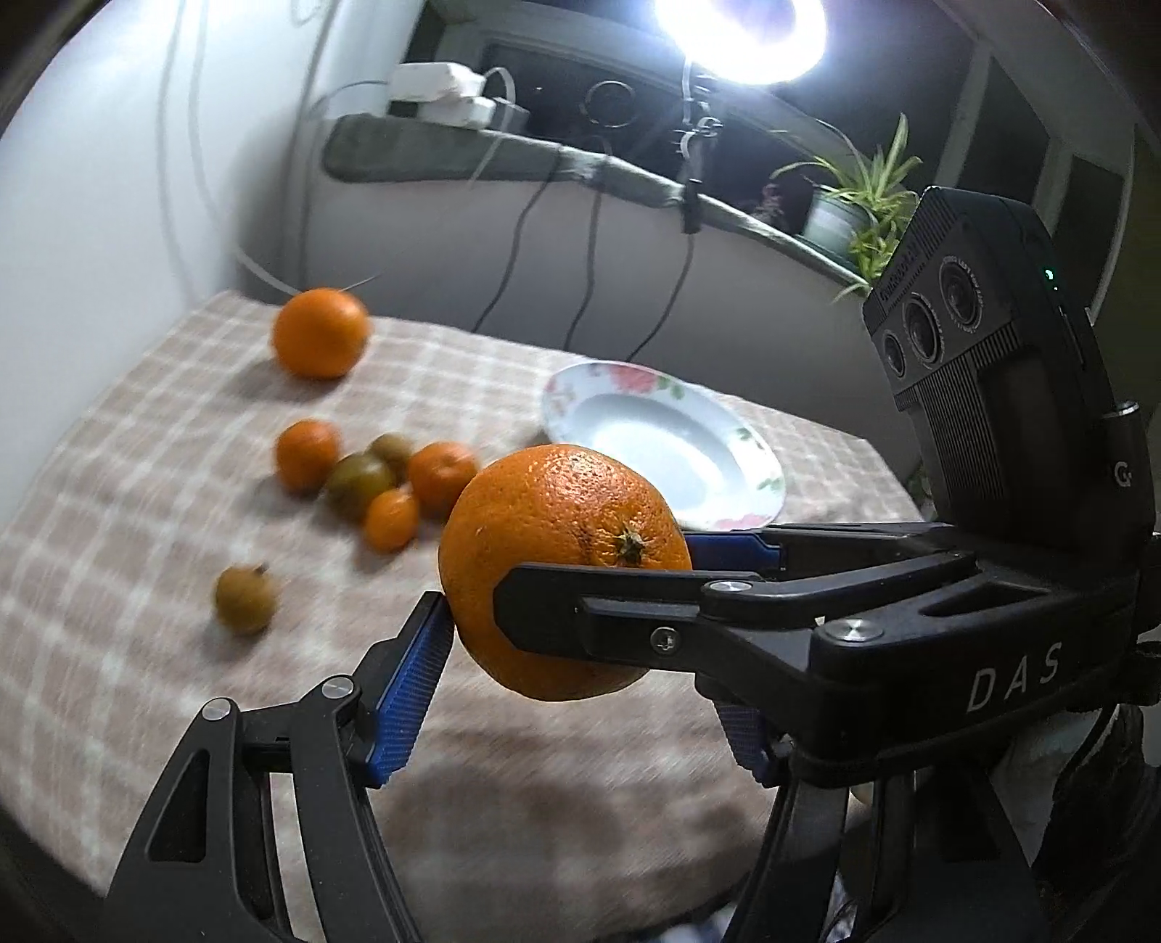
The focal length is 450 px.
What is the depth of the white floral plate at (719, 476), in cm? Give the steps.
True size ≈ 17.8 cm
Opposite edges: (561, 370), (777, 513)
Size in the image = √((777 - 561)² + (513 - 370)²) = 259 px
Depth = focal length × true size / size in the image = 450 × 17.8 / 259 = 30.9 cm
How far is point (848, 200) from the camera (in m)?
0.47
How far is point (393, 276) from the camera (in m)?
0.48
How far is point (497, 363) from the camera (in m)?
0.37
